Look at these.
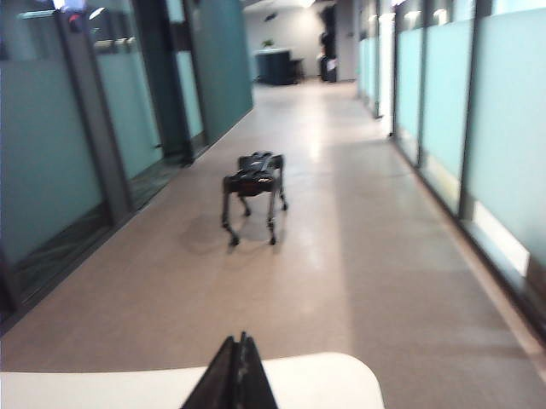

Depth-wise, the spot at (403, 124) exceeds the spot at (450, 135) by 1.48m.
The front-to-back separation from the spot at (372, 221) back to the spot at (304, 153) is 1.80m.
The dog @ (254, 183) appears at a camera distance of 2.29m.
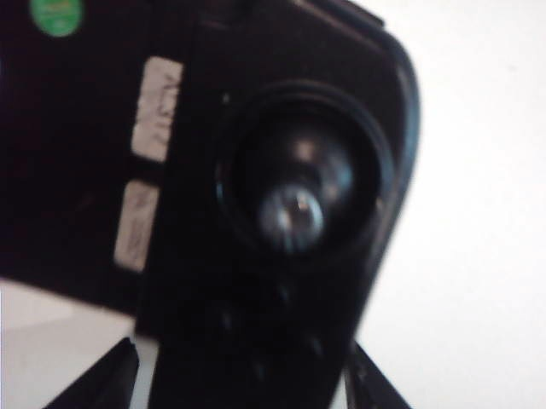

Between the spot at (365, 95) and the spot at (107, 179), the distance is 0.06m.
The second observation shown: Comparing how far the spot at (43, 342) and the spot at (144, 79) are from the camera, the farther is the spot at (43, 342).
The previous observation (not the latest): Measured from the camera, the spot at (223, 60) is 5.74m away.
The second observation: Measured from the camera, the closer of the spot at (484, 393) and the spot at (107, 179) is the spot at (107, 179).
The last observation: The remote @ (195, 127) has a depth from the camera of 0.07m.
